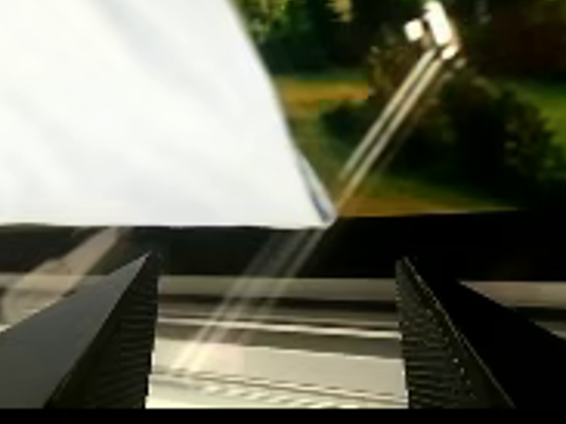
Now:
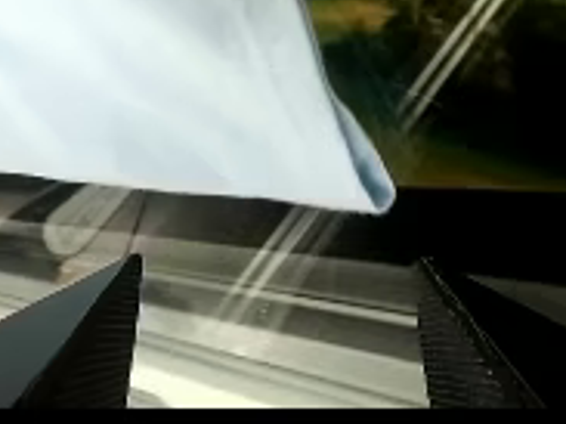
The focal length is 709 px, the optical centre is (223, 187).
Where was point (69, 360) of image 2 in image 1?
on the gripper
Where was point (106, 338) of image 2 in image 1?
on the gripper
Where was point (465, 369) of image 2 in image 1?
on the gripper
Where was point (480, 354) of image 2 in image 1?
on the gripper
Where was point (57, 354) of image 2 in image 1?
on the gripper
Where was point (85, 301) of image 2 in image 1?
on the gripper
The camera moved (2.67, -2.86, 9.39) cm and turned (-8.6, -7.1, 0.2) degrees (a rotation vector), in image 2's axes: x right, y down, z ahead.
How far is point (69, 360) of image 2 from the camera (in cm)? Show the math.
Same point in image 1: it moves with the camera, so can't triangulate
Depth ≈ 13.9 cm
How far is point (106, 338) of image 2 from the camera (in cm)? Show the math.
Same point in image 1: it moves with the camera, so can't triangulate
Depth ≈ 15.8 cm
